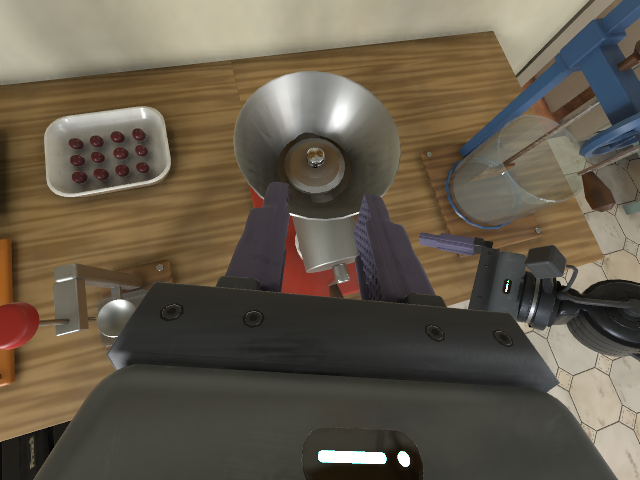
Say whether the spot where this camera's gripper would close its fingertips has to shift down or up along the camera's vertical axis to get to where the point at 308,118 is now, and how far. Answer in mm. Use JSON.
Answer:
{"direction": "up", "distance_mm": 120}

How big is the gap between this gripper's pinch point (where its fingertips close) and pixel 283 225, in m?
0.05

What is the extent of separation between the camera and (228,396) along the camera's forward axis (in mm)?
46

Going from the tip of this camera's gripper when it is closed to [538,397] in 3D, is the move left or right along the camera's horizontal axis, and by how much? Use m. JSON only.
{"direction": "right", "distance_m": 0.043}

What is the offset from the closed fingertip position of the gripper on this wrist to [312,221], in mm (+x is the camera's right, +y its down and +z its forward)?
(-10, -3, 138)

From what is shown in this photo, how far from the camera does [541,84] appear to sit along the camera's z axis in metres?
0.39

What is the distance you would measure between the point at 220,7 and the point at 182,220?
1.284ft

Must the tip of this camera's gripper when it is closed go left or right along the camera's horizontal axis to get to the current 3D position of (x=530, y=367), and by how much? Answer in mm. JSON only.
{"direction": "right", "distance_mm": 46}

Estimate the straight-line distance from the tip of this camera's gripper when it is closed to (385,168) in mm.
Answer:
142

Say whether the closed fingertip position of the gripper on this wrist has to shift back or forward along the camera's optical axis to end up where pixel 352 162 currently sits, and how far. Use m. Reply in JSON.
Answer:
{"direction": "forward", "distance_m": 0.155}

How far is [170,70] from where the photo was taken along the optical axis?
0.56 metres

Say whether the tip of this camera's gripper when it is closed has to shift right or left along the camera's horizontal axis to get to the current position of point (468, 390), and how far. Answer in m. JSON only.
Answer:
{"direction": "right", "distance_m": 0.028}

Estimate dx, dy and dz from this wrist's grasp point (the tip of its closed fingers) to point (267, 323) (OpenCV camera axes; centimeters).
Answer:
(-1.4, 3.6, -9.3)

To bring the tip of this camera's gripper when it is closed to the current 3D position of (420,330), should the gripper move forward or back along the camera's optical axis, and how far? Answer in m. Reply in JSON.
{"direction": "back", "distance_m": 0.088}

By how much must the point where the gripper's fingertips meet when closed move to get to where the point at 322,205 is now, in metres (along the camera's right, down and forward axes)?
(0.001, -0.019, 0.128)

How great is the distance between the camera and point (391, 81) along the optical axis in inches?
24.39

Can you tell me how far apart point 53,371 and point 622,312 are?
736 millimetres

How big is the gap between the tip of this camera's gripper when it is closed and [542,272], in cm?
24.9

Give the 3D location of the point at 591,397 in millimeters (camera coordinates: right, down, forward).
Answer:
(1390, 806, 1367)

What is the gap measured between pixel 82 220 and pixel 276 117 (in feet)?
1.40
